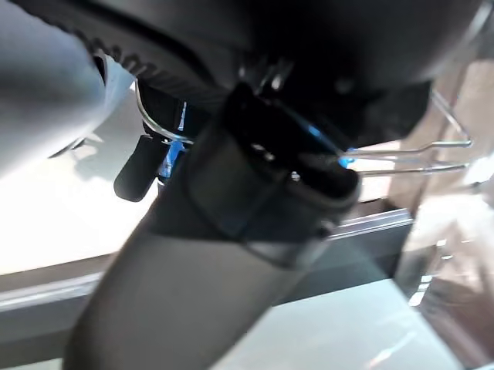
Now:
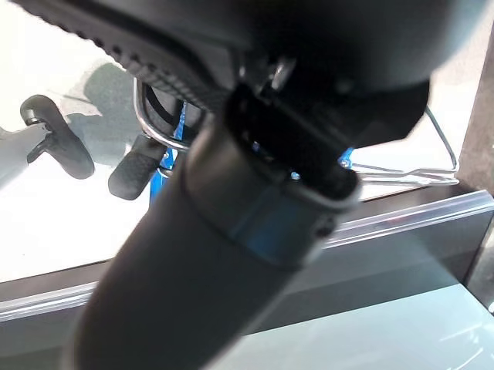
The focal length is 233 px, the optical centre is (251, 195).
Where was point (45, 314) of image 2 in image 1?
[43, 304]
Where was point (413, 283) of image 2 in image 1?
[352, 277]
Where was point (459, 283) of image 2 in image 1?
[389, 278]
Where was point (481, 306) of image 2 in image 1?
[406, 297]
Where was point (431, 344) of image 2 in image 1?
[362, 325]
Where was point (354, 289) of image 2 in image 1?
[306, 282]
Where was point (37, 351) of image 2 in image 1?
[31, 337]
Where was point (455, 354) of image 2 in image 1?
[379, 333]
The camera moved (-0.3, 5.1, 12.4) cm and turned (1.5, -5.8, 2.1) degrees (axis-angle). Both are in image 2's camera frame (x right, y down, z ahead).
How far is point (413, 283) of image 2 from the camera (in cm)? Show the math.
Same point in image 1: (352, 277)
Lens distortion: small
Without the rotation = (352, 277) rotated by (-1.5, 5.8, -2.1) degrees = (386, 284)
Shift in x = 386 - 413 = -27 px
Pixels from centre = 386 - 251 = 135 px
Depth = (focal length * move right - pixels from centre * move ahead) / shift = (233 * (-0.3) - 135 * 12.4) / (-27) = (-69.9 - 1674) / (-27) = -1743.9 / (-27) = 64.6 cm
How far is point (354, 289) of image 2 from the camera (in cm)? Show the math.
Same point in image 1: (306, 282)
Lens distortion: small
Without the rotation = (306, 282) rotated by (-1.5, 5.8, -2.1) degrees = (336, 289)
Shift in x = 336 - 354 = -18 px
Pixels from centre = 336 - 251 = 85 px
Depth = (focal length * move right - pixels from centre * move ahead) / shift = (233 * (-0.3) - 85 * 12.4) / (-18) = (-69.9 - 1054) / (-18) = -1123.9 / (-18) = 62.4 cm
